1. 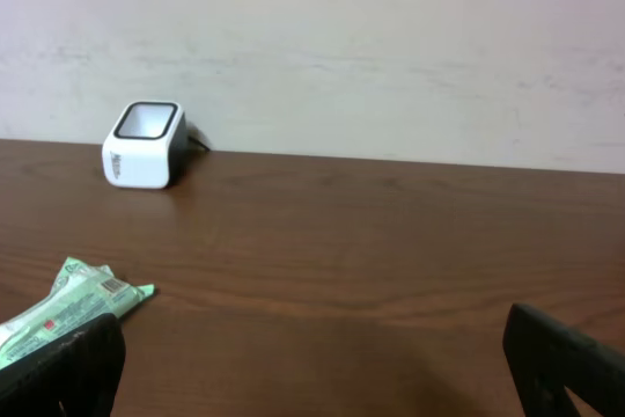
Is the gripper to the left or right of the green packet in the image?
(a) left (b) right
b
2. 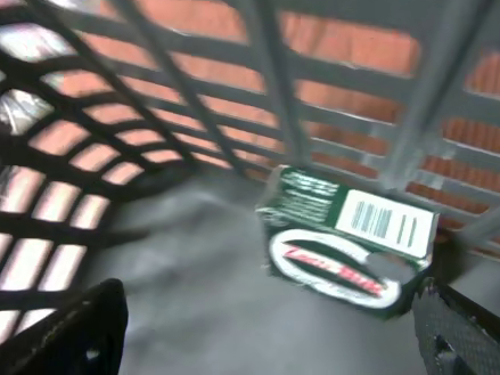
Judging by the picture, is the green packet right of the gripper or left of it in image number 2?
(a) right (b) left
a
